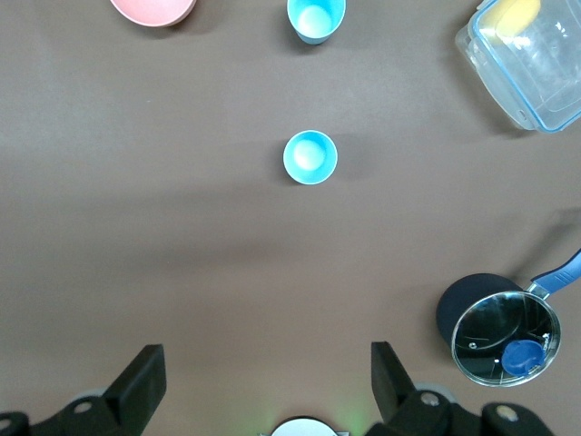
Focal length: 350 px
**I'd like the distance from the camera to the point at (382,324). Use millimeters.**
648 mm

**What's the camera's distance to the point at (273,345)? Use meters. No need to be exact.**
0.67 m

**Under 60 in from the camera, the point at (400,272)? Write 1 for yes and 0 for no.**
1

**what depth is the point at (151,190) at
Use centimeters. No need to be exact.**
60 cm

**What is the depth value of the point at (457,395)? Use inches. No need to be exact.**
27 in

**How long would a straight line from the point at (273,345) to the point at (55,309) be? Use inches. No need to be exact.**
17 in

